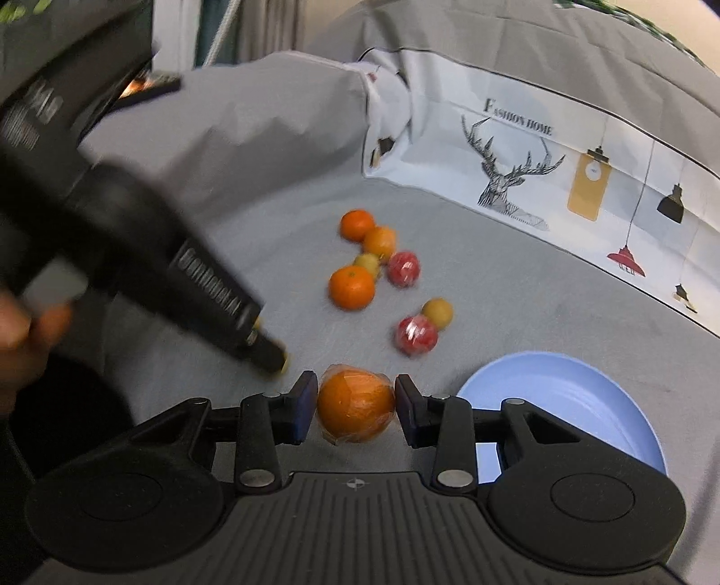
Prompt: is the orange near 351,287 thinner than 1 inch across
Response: No.

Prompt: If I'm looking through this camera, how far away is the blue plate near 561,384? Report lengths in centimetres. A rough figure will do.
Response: Roughly 23 centimetres.

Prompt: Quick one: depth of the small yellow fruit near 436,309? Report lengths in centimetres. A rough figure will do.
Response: Roughly 27 centimetres.

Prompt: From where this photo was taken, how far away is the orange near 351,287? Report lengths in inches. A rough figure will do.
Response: Roughly 11 inches.

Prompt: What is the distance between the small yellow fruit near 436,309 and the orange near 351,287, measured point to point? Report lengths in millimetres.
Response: Roughly 72 millimetres.

